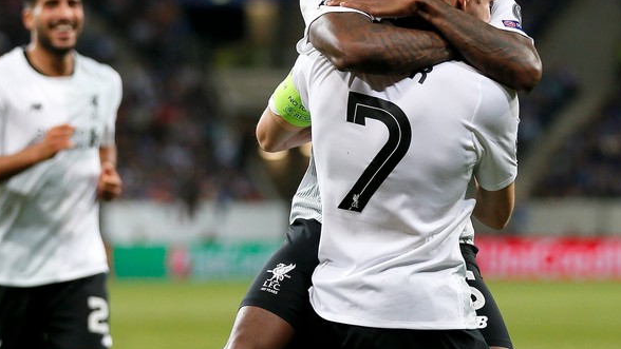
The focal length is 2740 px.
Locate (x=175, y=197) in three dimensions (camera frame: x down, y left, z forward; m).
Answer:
(0.50, 2.92, 59.31)

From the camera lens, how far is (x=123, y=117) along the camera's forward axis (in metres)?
64.9

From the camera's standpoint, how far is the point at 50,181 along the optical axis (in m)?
12.9

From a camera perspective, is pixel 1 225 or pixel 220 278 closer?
pixel 1 225

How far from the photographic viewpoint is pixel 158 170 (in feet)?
203

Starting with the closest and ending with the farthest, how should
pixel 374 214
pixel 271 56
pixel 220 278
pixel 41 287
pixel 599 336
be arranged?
pixel 374 214 → pixel 41 287 → pixel 599 336 → pixel 220 278 → pixel 271 56

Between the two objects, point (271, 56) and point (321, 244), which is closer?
point (321, 244)

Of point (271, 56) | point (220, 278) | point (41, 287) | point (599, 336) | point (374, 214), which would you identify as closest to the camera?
point (374, 214)

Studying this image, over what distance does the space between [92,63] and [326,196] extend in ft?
18.9

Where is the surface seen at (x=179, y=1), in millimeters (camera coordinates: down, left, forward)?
(-4629, 3514, 73143)

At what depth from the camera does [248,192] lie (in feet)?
208

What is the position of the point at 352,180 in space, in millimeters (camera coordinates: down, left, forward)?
(18, -119, 7836)

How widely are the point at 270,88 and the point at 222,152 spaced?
19.7 feet

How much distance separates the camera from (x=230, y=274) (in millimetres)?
56337

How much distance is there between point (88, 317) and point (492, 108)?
16.8 feet

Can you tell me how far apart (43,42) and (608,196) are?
51678 mm

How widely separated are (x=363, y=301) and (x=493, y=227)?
39.5 inches

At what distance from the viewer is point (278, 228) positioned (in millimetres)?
58470

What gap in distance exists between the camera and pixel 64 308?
12.6 m

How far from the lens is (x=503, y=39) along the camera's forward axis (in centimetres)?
776

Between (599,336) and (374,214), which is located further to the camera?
(599,336)

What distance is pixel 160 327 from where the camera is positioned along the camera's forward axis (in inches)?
1291

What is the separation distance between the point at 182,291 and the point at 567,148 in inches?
914
